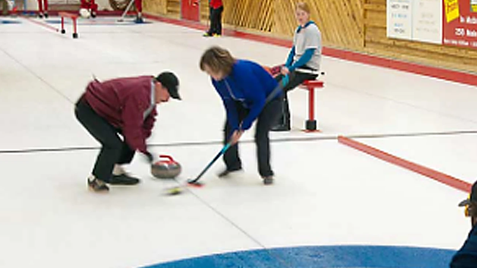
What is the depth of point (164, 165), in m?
8.266
